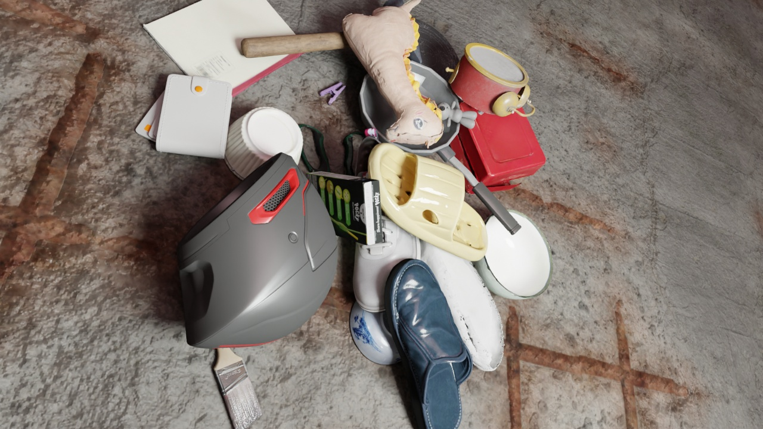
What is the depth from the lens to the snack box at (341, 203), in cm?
74.1
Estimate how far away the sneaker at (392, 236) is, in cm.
77.9
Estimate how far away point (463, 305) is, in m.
0.80
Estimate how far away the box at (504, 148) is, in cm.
98.8
